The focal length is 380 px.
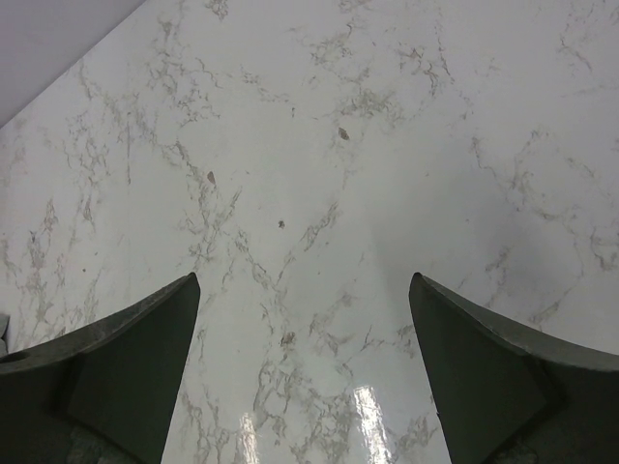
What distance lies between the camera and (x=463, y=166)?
0.742 feet

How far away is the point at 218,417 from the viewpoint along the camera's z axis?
0.27m

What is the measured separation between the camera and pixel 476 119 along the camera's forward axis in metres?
0.23

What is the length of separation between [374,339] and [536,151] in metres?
0.14

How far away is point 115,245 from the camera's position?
38.1 centimetres

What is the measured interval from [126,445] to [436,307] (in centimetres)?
9.5

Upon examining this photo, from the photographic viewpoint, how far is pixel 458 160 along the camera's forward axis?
0.23 m

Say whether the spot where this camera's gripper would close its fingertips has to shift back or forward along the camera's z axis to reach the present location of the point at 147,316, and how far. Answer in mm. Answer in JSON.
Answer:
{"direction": "back", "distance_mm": 45}

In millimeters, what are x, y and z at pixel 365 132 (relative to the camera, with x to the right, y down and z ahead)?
(41, -71, 267)

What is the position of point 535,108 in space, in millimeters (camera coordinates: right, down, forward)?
(130, -71, 214)

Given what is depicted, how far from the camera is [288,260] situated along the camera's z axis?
10.66 inches

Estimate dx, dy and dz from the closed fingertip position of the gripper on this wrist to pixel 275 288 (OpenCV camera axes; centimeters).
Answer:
(-2.1, 1.9, 12.2)

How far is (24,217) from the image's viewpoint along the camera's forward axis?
1.645 ft

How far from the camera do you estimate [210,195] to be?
1.083ft

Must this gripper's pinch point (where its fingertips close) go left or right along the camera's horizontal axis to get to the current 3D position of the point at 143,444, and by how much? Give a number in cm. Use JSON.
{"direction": "left", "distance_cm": 4.2}

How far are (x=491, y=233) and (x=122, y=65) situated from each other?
48.1 cm

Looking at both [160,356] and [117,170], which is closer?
[160,356]

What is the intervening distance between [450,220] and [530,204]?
4.2 cm

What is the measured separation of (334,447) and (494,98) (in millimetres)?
230

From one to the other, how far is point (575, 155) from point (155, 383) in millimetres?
223

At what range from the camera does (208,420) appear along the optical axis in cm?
26.9

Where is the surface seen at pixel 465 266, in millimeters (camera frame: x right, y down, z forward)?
(88, 19, 211)

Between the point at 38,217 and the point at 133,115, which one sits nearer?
the point at 133,115

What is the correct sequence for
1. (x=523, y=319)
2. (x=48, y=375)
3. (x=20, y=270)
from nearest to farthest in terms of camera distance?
(x=48, y=375), (x=523, y=319), (x=20, y=270)

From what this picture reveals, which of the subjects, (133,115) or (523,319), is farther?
(133,115)

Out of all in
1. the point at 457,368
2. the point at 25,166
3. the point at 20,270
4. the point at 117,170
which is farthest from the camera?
the point at 25,166

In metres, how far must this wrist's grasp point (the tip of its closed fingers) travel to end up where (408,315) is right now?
0.10
